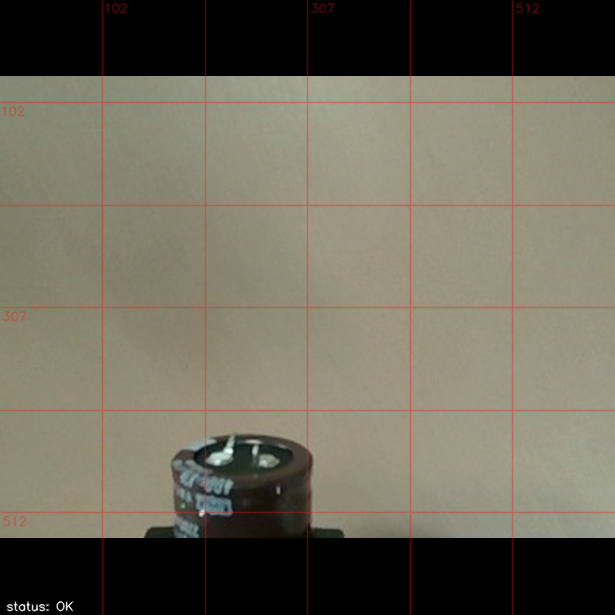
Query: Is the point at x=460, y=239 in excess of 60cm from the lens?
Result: no
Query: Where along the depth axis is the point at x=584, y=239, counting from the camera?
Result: The point at x=584, y=239 sits about 27cm away.
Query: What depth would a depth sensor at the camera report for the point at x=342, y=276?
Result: 28cm.
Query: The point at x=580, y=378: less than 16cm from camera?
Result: no
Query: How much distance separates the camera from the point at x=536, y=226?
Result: 27cm or so.
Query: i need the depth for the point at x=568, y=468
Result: Around 27cm.
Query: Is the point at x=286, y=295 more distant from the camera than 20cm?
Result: yes
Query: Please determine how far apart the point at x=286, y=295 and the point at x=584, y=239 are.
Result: They're about 12cm apart.
